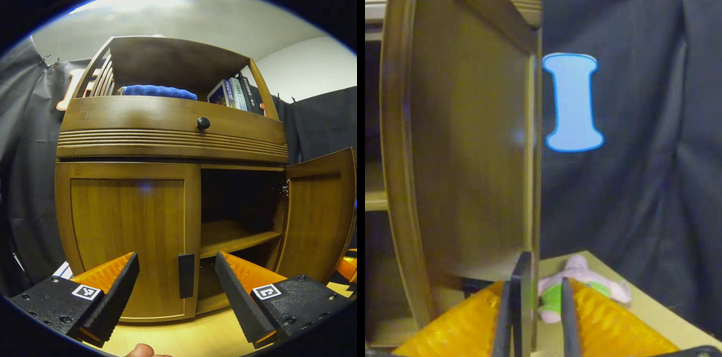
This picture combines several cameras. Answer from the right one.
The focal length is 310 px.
Input: Which one is less deep in the scene, the small pink-and-green soft toy located at (576,266) or the point at (368,260)?
Output: The point at (368,260)
Input: Which one is less deep in the scene, the point at (460,313) or the point at (697,264)?
Output: The point at (460,313)
Input: Which one is less deep in the scene, the point at (606,325) or the point at (553,255)?
Output: The point at (606,325)
Input: Find the distance between the point at (706,323) and the camera.
Output: 93.0 centimeters
Input: Any idea how far the small pink-and-green soft toy located at (576,266) is from the point at (368,260)?
Output: 53.7 centimeters
Input: Quick check: how far is the point at (606,325) from the point at (553,255)?
Output: 87.7 centimeters
